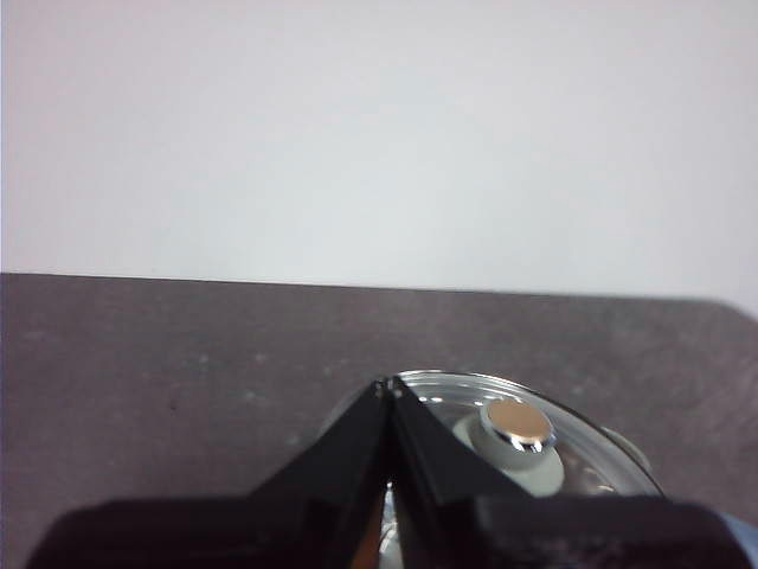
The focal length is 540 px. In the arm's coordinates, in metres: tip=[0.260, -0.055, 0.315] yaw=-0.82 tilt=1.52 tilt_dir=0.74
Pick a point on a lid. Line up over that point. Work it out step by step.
Lid: pixel (521, 433)
Where the gripper would land: below the picture
Error right in the picture ~ 0.098 m
Error up in the picture ~ 0.139 m
Picture right, in the arm's axes = (cos(yaw), sin(yaw)) = (cos(-0.82), sin(-0.82)) = (0.682, -0.731)
Picture up, in the arm's axes = (-sin(yaw), cos(yaw)) = (0.731, 0.682)
Move = error right * picture right + error up * picture up = 0.098 * (0.682, -0.731) + 0.139 * (0.731, 0.682) = (0.168, 0.023) m
New position = tip + move = (0.260, -0.055) + (0.168, 0.023) = (0.428, -0.032) m
Distance to move = sqrt(0.168**2 + 0.023**2) = 0.170 m
Already lined up (within 0.02 m)? 0.170 >= 0.02, so no
